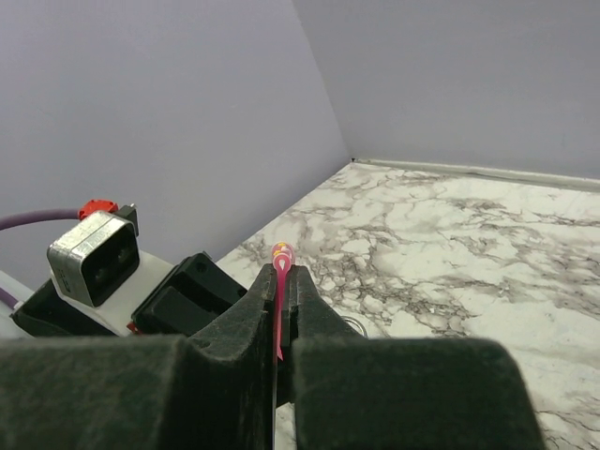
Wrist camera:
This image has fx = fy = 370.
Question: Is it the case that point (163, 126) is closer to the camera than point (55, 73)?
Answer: no

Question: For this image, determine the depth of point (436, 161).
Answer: Roughly 79.1 cm.

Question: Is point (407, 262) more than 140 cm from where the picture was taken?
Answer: no

